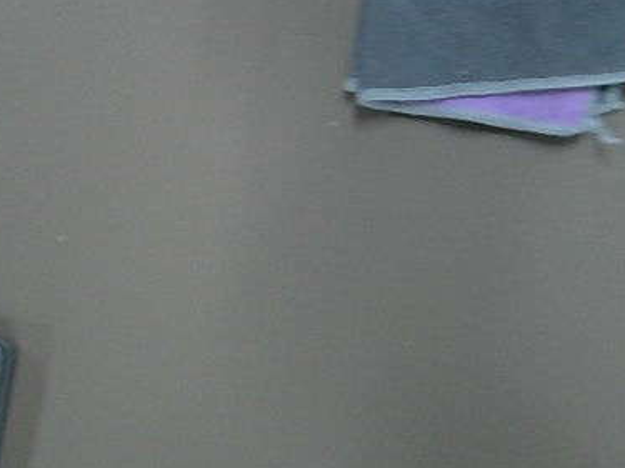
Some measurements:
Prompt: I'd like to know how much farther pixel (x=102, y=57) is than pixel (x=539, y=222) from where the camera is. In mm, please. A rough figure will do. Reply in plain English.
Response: 53 mm, approximately.

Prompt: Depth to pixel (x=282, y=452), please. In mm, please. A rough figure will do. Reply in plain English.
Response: It's 376 mm away.

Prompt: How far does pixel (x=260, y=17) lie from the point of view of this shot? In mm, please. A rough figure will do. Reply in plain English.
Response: Close to 384 mm.

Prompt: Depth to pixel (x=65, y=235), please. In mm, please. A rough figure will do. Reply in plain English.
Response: 405 mm.

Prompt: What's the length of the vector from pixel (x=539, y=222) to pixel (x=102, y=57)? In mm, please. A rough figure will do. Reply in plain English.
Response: It comes to 238 mm.

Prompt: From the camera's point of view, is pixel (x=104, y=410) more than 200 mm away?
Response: yep

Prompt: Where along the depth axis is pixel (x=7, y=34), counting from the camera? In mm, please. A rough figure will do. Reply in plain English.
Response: 418 mm or so.

